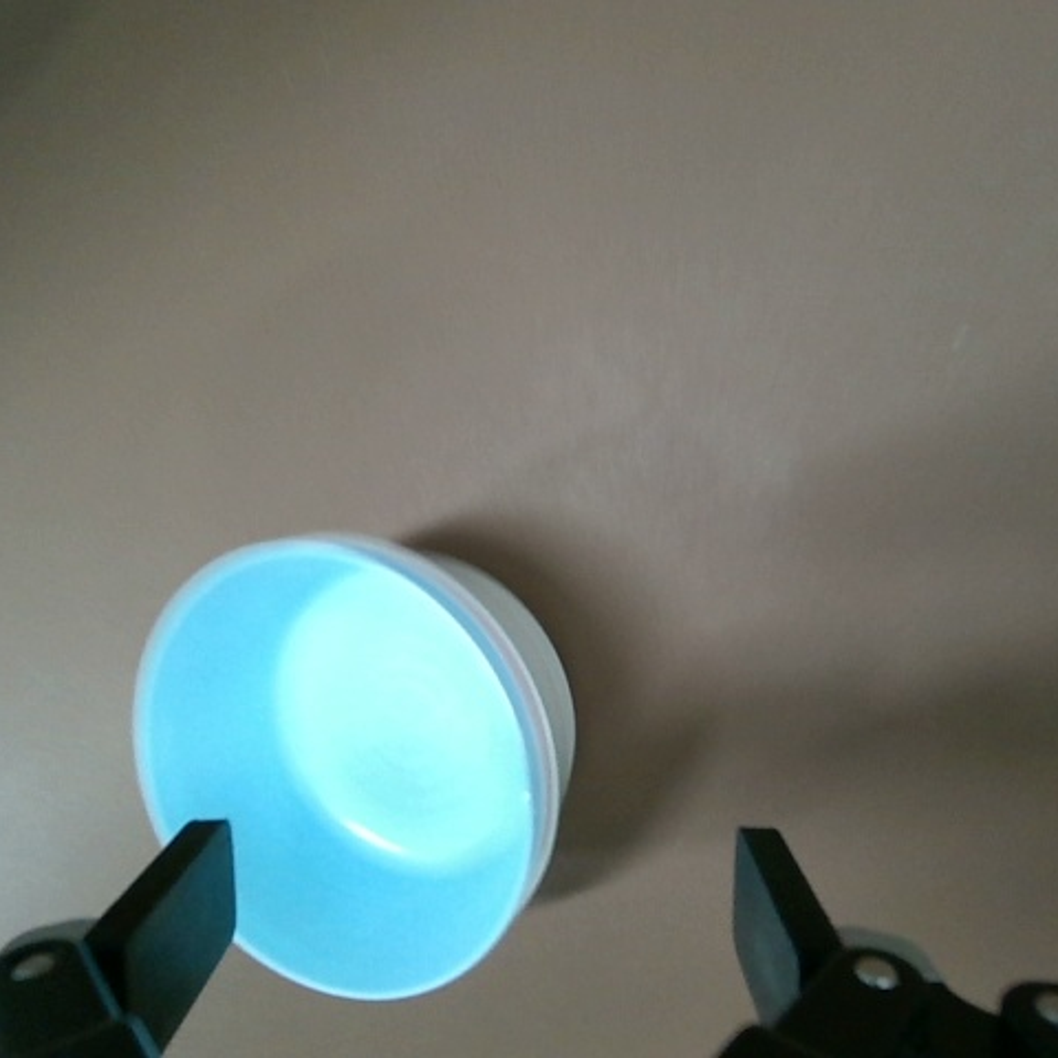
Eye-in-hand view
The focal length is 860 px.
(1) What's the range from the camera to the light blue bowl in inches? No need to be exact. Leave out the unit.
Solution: 10
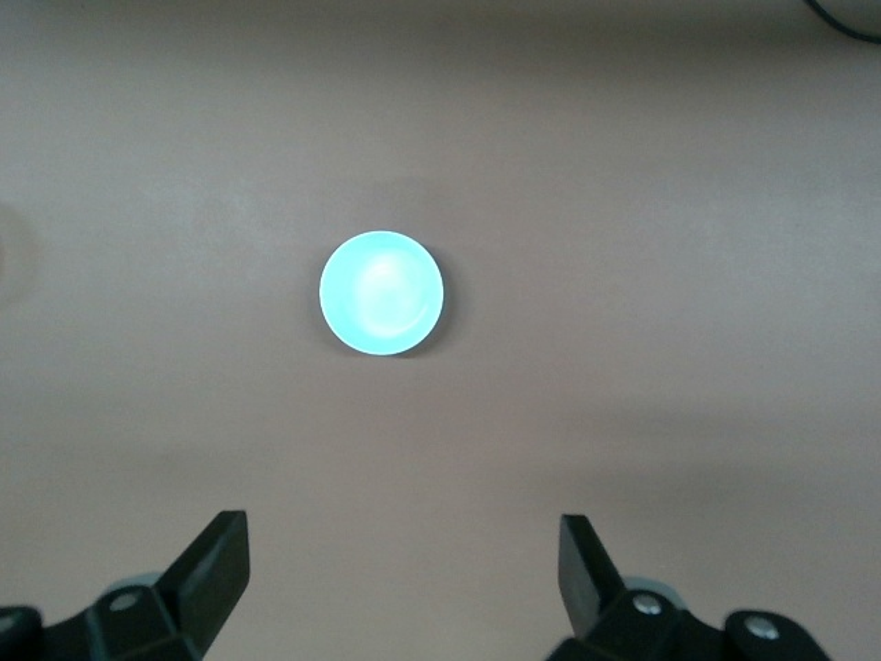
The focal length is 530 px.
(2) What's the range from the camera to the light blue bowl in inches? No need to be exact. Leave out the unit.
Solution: 22
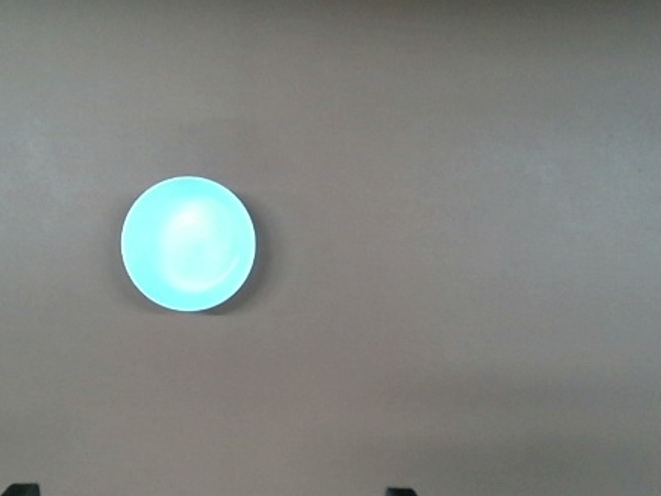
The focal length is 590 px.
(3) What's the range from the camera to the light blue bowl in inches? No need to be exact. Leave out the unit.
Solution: 22
